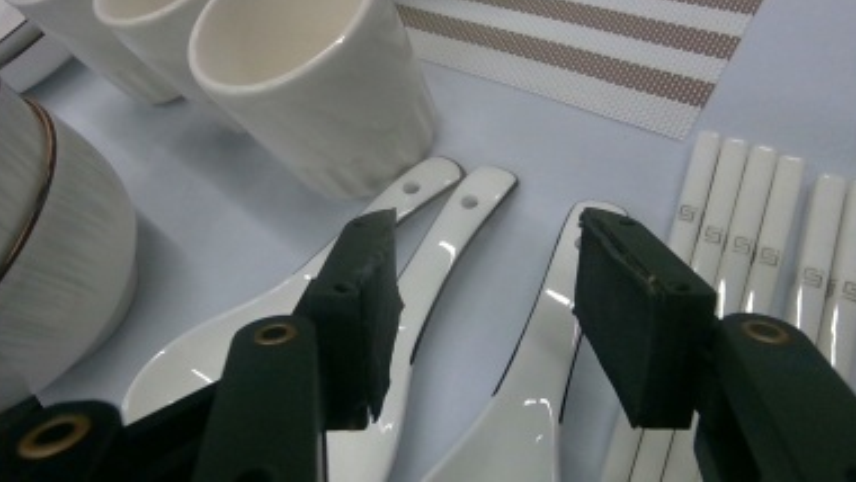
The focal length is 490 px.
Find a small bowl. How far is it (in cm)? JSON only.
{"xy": [50, 309], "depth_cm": 14.5}
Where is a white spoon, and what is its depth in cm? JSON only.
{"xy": [185, 363], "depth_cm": 15.9}
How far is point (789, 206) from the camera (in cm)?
13.8
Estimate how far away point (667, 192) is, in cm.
15.6
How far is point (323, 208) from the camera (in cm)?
19.2
